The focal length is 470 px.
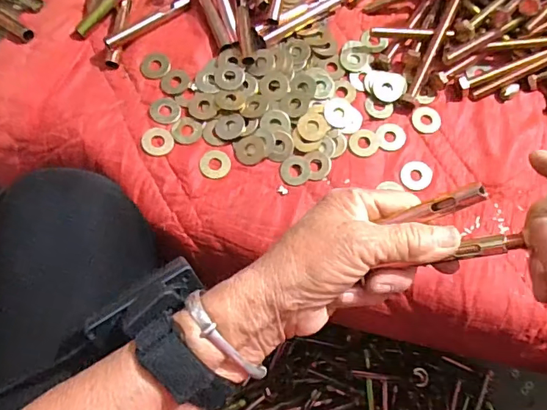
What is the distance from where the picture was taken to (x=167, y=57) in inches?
16.68

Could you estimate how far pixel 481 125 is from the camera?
0.394 m

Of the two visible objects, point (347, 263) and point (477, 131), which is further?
point (477, 131)

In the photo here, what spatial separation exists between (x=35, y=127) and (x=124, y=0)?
142 millimetres

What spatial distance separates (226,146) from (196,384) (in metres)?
0.203

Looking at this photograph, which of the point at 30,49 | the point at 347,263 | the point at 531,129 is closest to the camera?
the point at 347,263

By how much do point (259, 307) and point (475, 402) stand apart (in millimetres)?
601

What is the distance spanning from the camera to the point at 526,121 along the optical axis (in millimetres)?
394

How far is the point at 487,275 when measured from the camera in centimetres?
35.4

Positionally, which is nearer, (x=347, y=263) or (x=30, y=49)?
(x=347, y=263)

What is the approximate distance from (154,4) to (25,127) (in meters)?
0.160

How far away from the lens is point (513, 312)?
1.135ft

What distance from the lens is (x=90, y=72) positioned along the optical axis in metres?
0.424

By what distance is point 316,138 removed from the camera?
39.0 centimetres

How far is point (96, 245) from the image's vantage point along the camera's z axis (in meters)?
0.331

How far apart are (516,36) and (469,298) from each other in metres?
0.234

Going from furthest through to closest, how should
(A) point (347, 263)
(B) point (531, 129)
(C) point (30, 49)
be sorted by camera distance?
(C) point (30, 49), (B) point (531, 129), (A) point (347, 263)

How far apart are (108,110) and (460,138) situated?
0.296 meters

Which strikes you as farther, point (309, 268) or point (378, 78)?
point (378, 78)

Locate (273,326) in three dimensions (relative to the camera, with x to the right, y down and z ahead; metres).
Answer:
(0.000, 0.068, 0.267)

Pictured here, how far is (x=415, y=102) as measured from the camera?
0.397 m

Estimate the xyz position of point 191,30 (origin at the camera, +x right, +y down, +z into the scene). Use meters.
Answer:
(-0.072, -0.155, 0.428)

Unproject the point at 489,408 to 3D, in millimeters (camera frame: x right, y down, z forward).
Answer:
(334, 314, 711)
